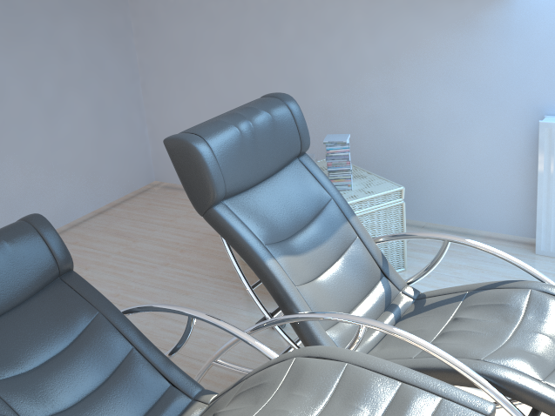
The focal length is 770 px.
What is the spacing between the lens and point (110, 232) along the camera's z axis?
5.39 meters

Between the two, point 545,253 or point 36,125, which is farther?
point 36,125

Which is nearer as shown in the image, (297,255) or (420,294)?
(297,255)

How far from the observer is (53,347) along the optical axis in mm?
2832

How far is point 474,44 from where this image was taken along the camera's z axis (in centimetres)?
440

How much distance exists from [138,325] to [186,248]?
97 centimetres

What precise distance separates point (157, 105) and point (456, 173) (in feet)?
7.90

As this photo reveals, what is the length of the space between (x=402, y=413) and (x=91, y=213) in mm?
3980

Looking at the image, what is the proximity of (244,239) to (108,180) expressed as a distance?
10.2ft

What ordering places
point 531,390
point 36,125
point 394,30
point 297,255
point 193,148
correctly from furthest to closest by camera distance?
1. point 36,125
2. point 394,30
3. point 297,255
4. point 193,148
5. point 531,390

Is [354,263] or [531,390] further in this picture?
[354,263]

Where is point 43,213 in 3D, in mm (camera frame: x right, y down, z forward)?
(-1622, 39, 5317)

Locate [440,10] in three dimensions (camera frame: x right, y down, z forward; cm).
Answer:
(93, -114, 443)

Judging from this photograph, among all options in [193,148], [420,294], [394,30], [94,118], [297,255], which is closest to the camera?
[193,148]

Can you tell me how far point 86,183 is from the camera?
561cm

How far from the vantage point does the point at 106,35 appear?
18.3 ft

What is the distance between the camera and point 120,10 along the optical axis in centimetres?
566

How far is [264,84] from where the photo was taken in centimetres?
530

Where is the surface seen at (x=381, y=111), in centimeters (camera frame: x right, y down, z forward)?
(65, -61, 488)

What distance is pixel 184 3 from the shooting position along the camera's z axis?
17.8 feet

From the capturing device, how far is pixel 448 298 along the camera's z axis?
10.5 feet

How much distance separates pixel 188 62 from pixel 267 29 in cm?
77

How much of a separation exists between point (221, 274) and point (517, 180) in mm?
1819
